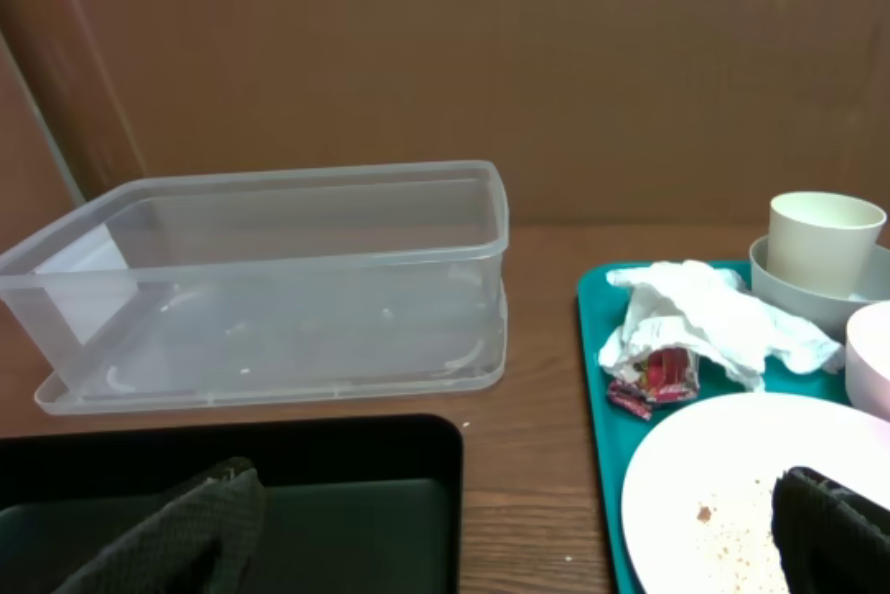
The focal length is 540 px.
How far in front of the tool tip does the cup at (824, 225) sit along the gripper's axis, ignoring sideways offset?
29.0 centimeters
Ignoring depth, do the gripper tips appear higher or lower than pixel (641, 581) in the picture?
higher
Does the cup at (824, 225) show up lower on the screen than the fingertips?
no
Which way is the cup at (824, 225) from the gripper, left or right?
right
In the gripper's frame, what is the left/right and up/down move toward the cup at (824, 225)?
21.4 centimeters to the right, 4.6 centimeters down
